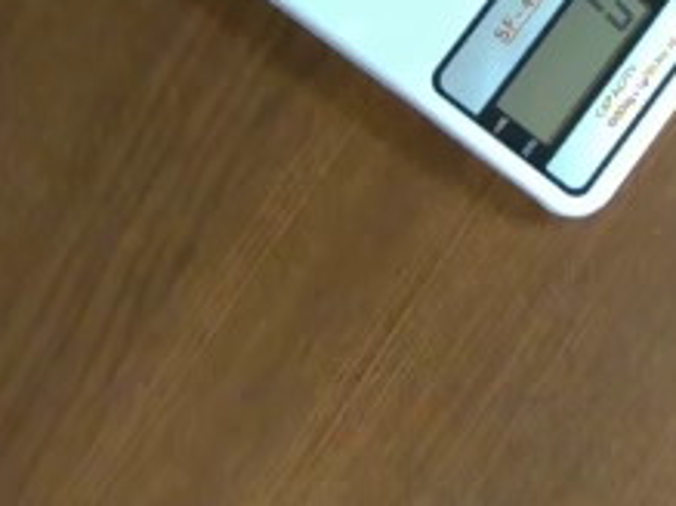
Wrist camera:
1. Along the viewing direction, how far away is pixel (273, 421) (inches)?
Roughly 12.1in.
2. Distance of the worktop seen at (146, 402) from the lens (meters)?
Roughly 0.313m.
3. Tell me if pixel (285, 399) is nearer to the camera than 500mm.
Yes.
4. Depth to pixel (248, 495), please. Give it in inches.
Roughly 12.1in.
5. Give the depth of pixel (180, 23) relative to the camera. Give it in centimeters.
Roughly 31.6cm.
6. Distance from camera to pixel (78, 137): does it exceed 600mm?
No.
